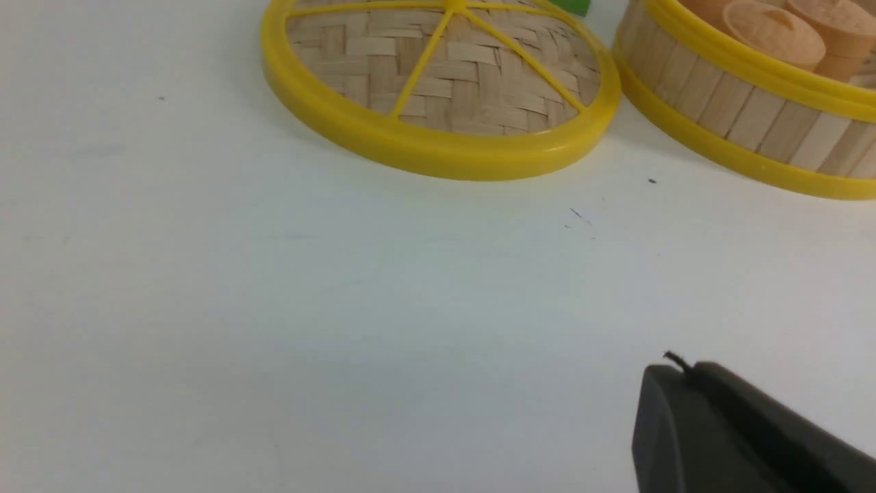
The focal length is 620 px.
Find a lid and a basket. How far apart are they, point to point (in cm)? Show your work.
Lid: pixel (438, 147), depth ≈ 31.0 cm
Basket: pixel (746, 123), depth ≈ 35.4 cm
Offset across the image ≈ 17.6 cm
Depth offset = 35.4 - 31.0 = 4.4 cm
Distance = √(offset across the image² + depth offset²) = √(17.6² + 4.4²) = 18.1 cm
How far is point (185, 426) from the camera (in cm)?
20.4
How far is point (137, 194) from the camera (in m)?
0.27
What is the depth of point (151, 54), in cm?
35.1
